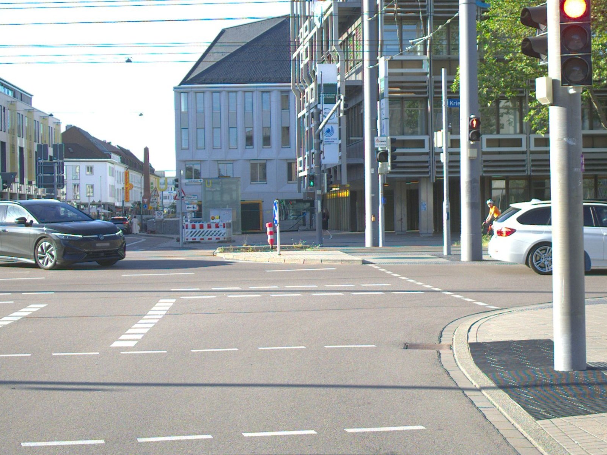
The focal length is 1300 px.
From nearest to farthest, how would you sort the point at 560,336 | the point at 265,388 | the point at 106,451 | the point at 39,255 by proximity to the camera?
the point at 106,451, the point at 265,388, the point at 560,336, the point at 39,255

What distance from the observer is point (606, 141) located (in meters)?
67.6

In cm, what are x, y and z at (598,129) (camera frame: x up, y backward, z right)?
(498, -6642, 1507)

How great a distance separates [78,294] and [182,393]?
37.9 ft

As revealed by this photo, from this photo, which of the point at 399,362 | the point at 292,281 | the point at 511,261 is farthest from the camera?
the point at 511,261

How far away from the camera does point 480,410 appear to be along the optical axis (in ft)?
31.4

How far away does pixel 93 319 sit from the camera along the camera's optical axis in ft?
56.0

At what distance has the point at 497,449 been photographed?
8.03 m

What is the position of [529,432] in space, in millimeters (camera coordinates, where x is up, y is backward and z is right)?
(-1360, -8691, 1512)

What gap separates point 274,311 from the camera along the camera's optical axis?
1826cm

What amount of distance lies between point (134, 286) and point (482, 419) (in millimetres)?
14613

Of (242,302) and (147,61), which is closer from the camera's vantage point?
(242,302)

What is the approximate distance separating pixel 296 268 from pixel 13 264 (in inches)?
290

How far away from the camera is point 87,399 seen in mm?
10032

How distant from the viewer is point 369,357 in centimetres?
1280

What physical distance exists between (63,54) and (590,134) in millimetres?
36662

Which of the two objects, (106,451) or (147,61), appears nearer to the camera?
(106,451)

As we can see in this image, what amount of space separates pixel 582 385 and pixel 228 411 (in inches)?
120

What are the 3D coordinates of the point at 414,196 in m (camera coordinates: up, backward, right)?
(1.77, -74.64, 6.41)

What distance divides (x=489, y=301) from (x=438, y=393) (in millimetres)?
9380

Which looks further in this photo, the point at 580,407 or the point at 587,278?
the point at 587,278

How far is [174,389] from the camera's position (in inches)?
414

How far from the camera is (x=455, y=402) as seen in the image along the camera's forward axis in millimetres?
9895
